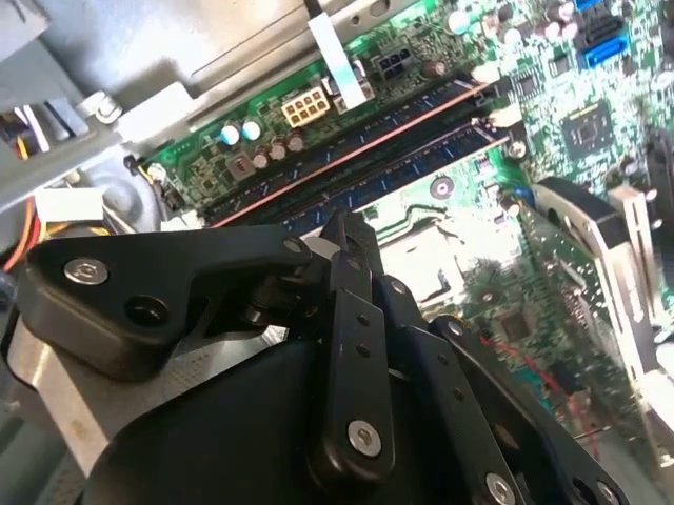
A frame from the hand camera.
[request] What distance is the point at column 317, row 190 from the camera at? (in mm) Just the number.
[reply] 203
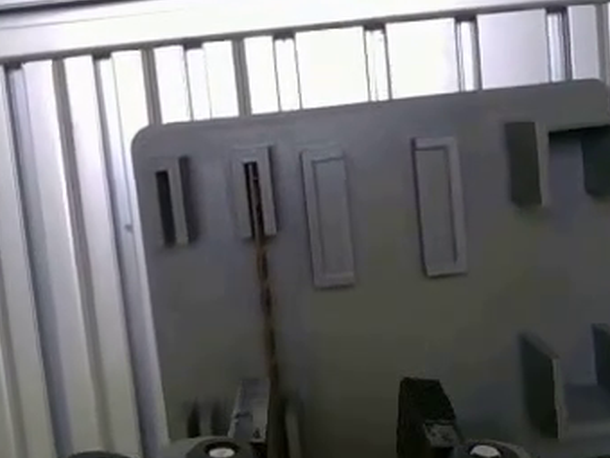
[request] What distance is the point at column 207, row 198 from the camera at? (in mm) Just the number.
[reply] 304
